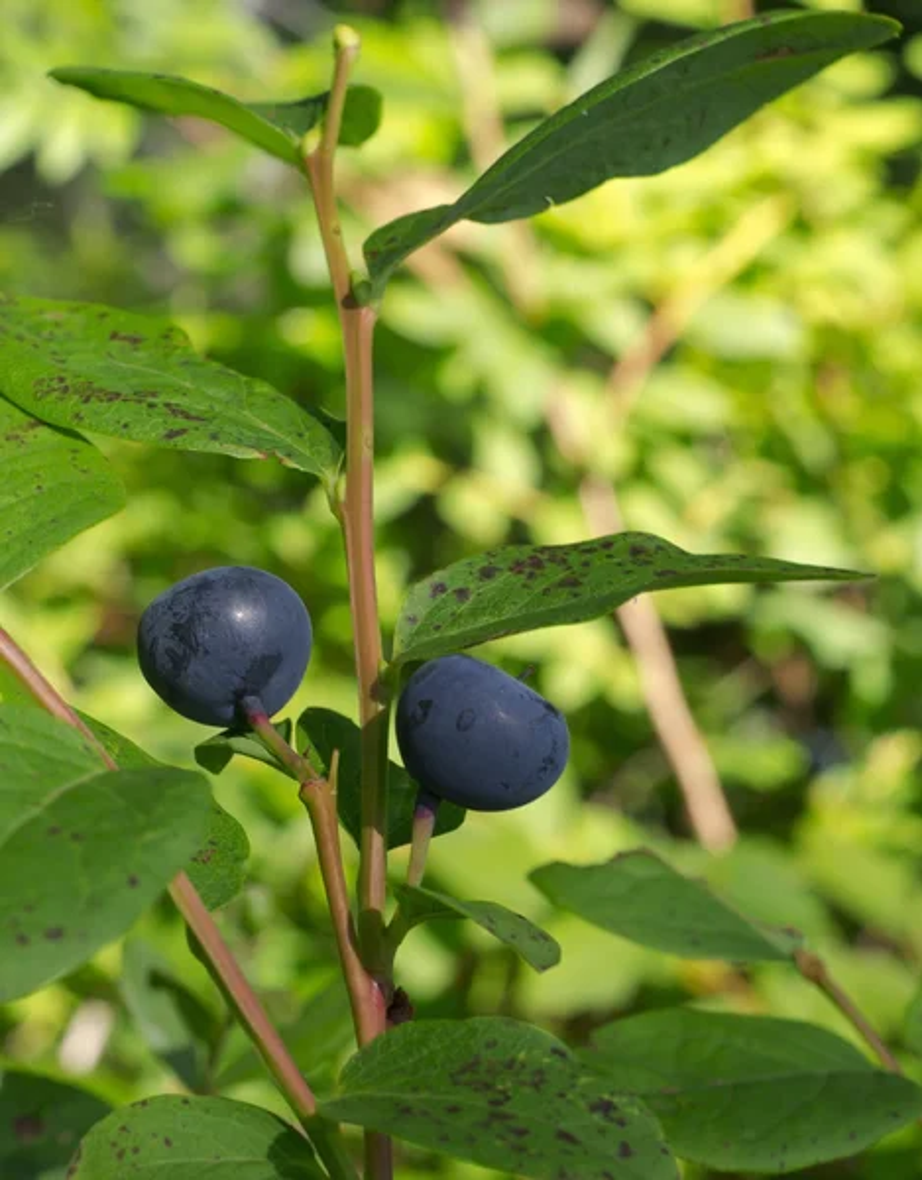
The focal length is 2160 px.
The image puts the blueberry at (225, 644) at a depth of 4.7 in.
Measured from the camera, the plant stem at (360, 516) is 4.7 in away.
